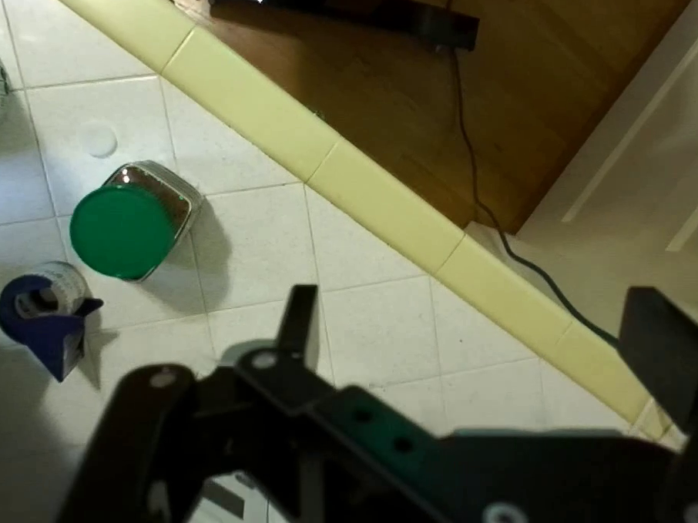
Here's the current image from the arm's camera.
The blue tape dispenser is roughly 0.079m across.
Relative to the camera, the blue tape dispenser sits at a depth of 0.497m.
